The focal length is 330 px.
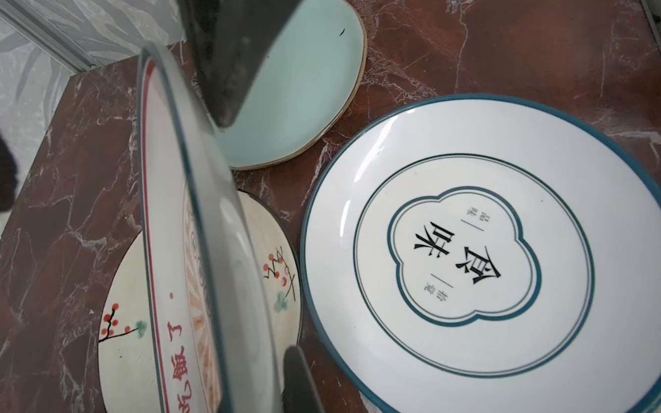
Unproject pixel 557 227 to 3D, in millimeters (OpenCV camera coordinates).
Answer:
(133, 10, 227)

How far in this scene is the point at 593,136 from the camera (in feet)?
0.732

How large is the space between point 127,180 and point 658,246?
17.59 inches

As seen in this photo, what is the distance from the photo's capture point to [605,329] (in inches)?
8.05

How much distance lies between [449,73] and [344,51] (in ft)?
0.310

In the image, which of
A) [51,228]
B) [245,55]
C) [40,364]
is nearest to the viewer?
[245,55]

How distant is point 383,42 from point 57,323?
440mm

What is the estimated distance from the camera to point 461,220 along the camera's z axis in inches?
9.63

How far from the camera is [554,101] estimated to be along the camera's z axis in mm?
258

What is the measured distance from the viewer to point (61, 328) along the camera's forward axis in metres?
0.325

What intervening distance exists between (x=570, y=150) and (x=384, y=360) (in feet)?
0.545

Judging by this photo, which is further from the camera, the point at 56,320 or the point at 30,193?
the point at 30,193

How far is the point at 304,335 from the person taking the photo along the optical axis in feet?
0.834

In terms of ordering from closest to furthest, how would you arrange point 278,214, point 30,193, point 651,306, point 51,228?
1. point 651,306
2. point 278,214
3. point 51,228
4. point 30,193

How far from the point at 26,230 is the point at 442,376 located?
0.517m

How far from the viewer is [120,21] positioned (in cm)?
47.0

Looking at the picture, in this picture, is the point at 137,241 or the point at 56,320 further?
the point at 56,320

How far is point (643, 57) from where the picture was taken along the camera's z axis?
25.2 cm

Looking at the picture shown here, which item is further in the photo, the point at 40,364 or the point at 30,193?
the point at 30,193

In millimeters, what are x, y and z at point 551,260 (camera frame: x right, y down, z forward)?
(127, 28, 223)

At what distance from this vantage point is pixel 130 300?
0.967ft

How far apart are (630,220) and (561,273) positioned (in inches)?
1.66

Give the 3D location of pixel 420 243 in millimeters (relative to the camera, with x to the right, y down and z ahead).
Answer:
(60, 22, 247)
